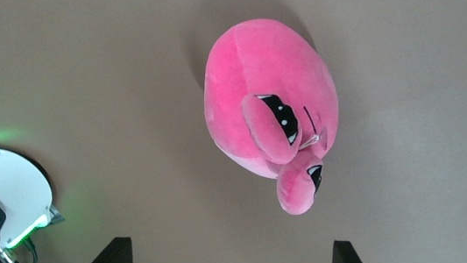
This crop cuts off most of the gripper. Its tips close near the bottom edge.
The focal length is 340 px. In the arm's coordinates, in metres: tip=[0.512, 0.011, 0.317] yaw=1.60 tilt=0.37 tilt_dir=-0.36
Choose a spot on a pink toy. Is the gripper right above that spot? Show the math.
Pink toy: pixel (265, 106)
Where the gripper would land: (261, 148)
Error right in the picture ≈ 0.001 m
Error up in the picture ≈ 0.028 m
Picture right, in the arm's axes = (cos(yaw), sin(yaw)) = (cos(1.60), sin(1.60)) = (-0.029, 1.000)
Picture up, in the arm's axes = (-sin(yaw), cos(yaw)) = (-1.000, -0.029)
Move = error right * picture right + error up * picture up = 0.001 * (-0.029, 1.000) + 0.028 * (-1.000, -0.029) = (-0.028, 0.000) m
Target = tip + move = (0.512, 0.011) + (-0.028, 0.000) = (0.484, 0.011) m
Distance to move = sqrt((-0.028)^2 + 0.000^2) = 0.028 m
Lined up (within 0.02 m)? 0.028 >= 0.02, so no
